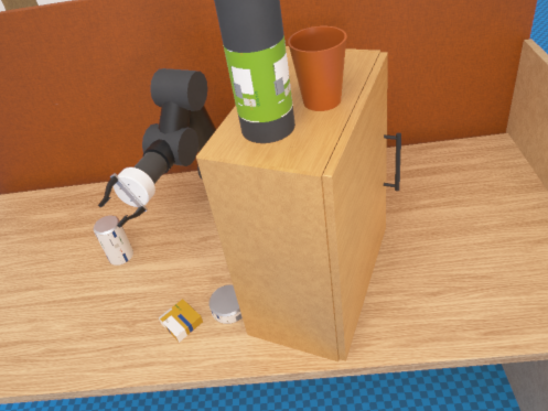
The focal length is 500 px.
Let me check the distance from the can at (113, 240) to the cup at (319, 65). Estimated: 73.3 cm.
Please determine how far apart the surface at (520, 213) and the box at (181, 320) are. I get 84.9 cm.
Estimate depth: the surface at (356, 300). Its depth is about 103.2 cm.
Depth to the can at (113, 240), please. Estimated at 123.1 cm.
